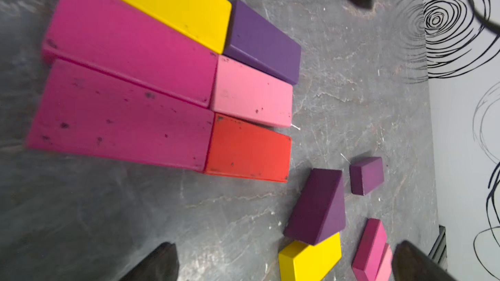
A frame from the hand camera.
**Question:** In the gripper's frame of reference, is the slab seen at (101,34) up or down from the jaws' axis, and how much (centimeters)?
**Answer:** 7.6 cm up

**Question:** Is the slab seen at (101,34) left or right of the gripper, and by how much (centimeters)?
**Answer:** 6.8 cm left

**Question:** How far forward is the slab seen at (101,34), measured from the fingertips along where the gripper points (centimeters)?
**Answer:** 2.8 cm

